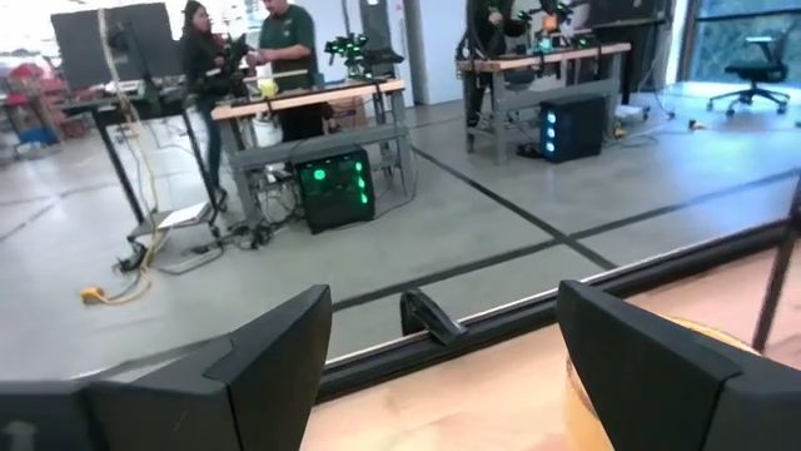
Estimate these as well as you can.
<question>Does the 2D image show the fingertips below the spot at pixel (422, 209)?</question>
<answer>yes</answer>
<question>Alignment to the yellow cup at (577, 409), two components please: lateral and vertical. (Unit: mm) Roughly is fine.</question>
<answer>66 to the right, then 79 down</answer>
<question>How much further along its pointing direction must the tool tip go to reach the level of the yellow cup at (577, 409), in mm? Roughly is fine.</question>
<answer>43</answer>
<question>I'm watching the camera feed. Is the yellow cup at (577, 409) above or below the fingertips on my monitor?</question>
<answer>below</answer>
